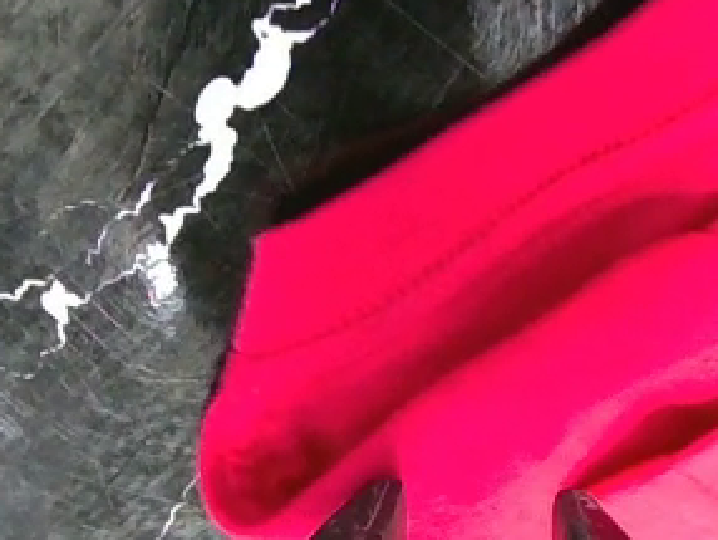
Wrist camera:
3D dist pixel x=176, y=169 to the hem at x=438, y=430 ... 5 cm
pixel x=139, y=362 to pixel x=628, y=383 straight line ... 7 cm
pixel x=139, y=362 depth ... 15 cm
